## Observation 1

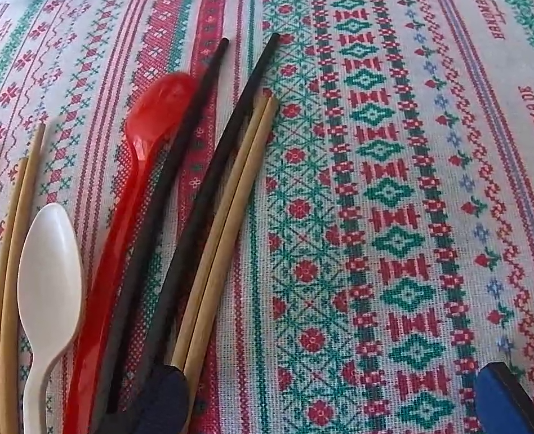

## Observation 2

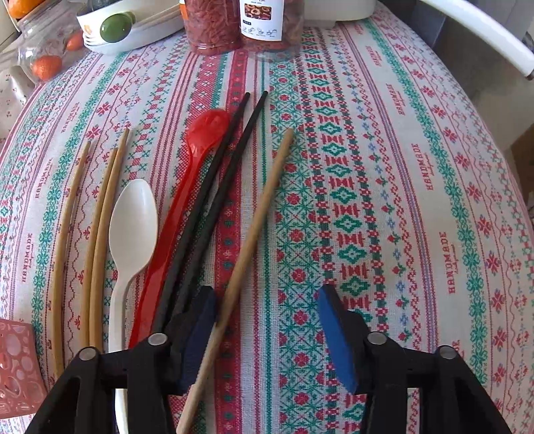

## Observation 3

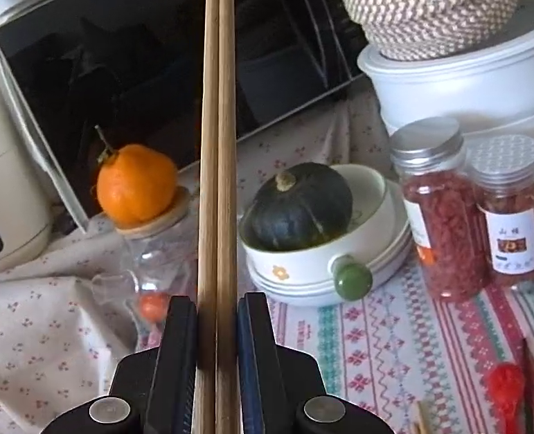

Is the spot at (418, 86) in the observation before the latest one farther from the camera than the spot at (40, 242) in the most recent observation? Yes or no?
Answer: no
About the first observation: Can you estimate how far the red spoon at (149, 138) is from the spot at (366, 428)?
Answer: 0.13 meters
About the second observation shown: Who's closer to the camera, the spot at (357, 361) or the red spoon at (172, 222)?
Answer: the spot at (357, 361)
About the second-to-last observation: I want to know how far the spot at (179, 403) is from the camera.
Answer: 0.10 meters
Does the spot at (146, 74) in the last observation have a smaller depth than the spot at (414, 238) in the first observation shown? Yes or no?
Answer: no
